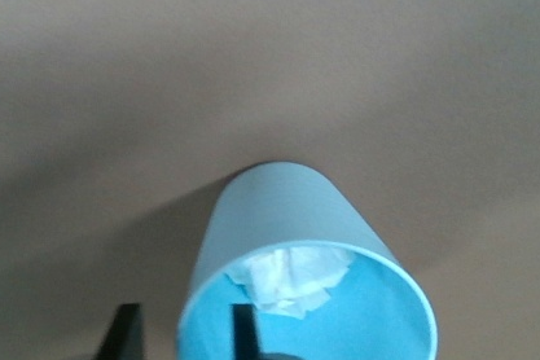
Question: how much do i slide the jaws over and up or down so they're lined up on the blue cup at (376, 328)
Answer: Translate 2.5 inches to the right and 0.0 inches down.

